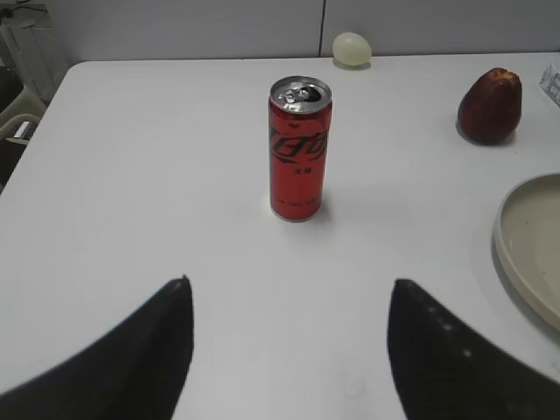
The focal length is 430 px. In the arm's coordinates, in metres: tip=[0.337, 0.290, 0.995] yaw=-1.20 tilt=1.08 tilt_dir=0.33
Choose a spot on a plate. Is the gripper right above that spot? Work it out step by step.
Plate: pixel (528, 222)
Where the gripper would land: below the image
Gap right in the image: about 0.252 m
Gap up in the image: about 0.206 m
Image right, in the arm's axes = (cos(yaw), sin(yaw)) = (cos(-1.20), sin(-1.20)) = (0.362, -0.932)
Image up, in the arm's axes = (-sin(yaw), cos(yaw)) = (0.932, 0.362)
Move = gap right * image right + gap up * image up = 0.252 * (0.362, -0.932) + 0.206 * (0.932, 0.362) = (0.283, -0.160) m
Target = tip + move = (0.337, 0.290) + (0.283, -0.160) = (0.620, 0.130) m
Length of the move = sqrt(0.283^2 + (-0.160)^2) = 0.325 m
Lined up (within 0.02 m)? 0.325 >= 0.02, so no
